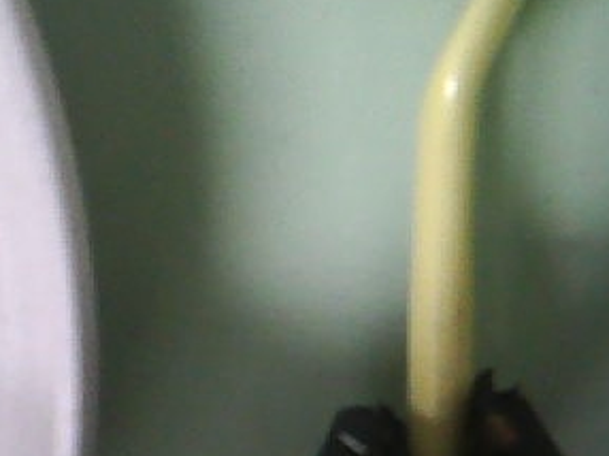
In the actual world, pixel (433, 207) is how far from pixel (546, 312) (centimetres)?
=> About 2.0 centimetres.
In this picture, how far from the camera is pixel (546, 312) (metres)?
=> About 0.129 metres.
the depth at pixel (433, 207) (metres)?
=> About 0.124 metres.
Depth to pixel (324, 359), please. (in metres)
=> About 0.136 metres.
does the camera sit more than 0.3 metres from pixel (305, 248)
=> No.
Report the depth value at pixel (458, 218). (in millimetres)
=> About 123 millimetres.
